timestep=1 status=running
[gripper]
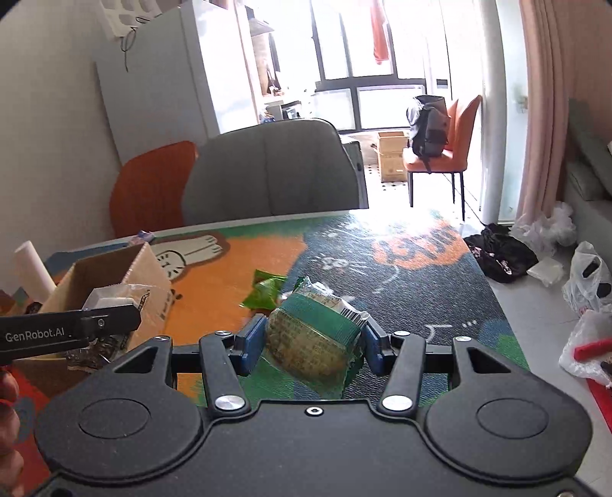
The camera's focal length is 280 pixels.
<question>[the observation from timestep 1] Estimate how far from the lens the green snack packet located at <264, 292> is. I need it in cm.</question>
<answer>approximately 33.9 cm</answer>
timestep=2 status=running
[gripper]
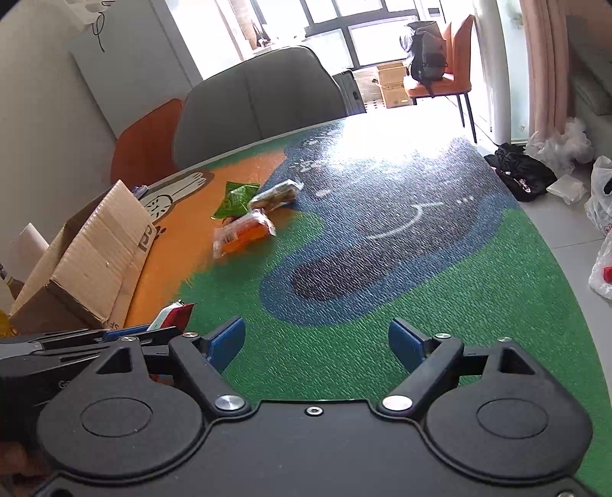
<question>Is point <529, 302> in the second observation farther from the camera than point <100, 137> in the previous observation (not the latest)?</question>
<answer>no</answer>
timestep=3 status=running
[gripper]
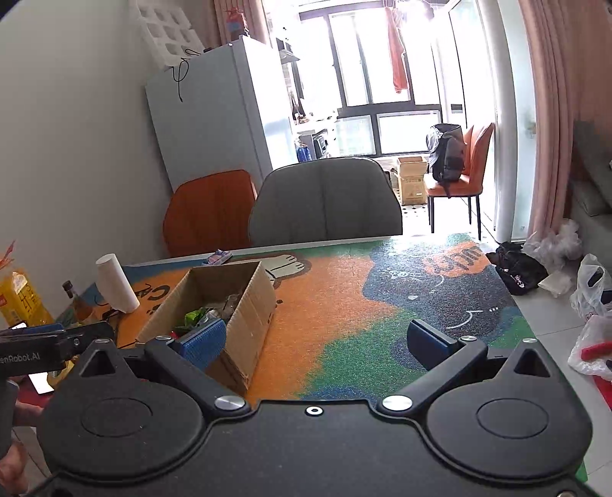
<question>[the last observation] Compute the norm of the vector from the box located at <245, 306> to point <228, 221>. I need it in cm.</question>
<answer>approximately 79.0 cm</answer>
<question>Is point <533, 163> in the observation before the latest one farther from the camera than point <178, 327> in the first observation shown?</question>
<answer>yes</answer>
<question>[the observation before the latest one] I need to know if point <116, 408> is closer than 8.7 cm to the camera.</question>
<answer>yes</answer>
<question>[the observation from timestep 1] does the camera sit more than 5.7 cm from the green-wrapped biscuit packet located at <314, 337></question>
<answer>yes</answer>
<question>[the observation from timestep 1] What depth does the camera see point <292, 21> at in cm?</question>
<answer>approximately 234.1 cm</answer>
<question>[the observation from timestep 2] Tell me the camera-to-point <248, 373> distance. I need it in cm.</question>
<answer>approximately 17.9 cm</answer>
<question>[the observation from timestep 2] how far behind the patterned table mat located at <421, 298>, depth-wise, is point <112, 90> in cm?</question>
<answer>approximately 63.0 cm</answer>
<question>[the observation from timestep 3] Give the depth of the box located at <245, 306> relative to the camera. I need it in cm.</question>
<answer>approximately 39.0 cm</answer>
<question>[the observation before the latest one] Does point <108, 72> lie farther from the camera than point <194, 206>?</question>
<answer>yes</answer>
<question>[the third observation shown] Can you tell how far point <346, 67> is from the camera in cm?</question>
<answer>approximately 274.4 cm</answer>
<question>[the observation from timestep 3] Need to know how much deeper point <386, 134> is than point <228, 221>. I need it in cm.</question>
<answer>approximately 197.4 cm</answer>
